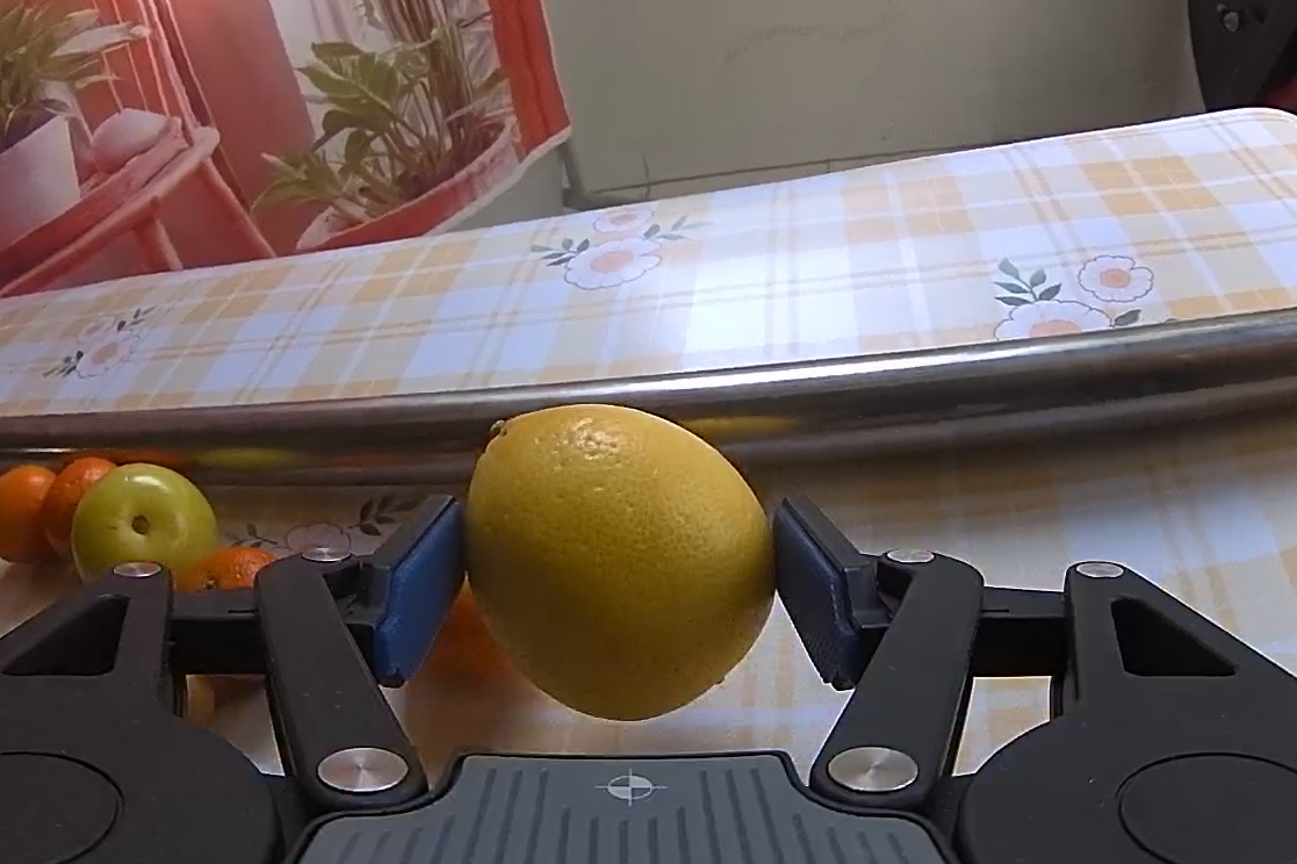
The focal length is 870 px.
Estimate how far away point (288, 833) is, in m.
0.05
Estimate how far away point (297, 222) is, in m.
0.93
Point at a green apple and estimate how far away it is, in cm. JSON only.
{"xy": [139, 509], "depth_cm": 22.2}
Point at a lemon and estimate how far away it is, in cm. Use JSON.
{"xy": [617, 546], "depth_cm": 12.1}
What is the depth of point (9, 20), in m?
0.61
